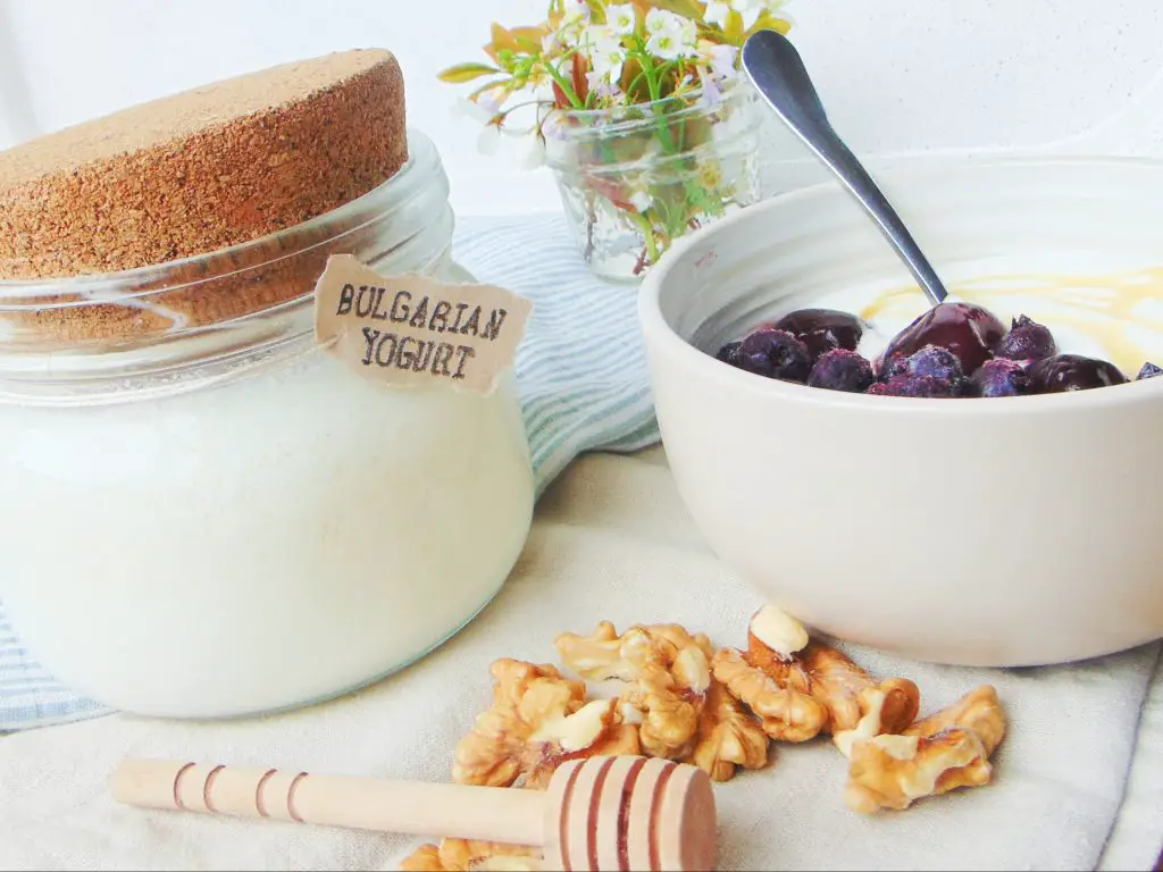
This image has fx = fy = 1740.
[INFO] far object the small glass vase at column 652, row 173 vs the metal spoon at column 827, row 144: small glass vase
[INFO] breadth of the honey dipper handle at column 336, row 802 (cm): 0.9
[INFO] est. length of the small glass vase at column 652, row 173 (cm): 6.5
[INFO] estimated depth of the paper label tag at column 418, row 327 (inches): 13.8
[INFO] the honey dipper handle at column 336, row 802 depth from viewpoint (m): 0.322
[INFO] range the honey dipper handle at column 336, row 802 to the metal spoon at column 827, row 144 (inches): 7.3
